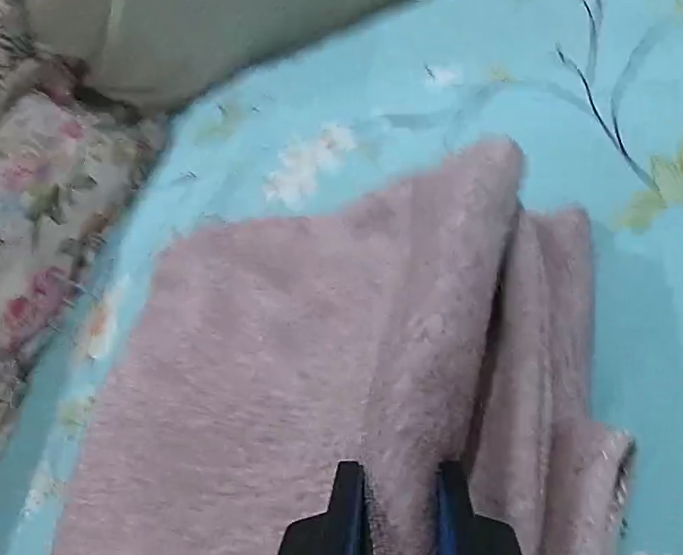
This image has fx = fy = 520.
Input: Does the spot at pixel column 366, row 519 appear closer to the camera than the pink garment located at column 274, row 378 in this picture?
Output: yep
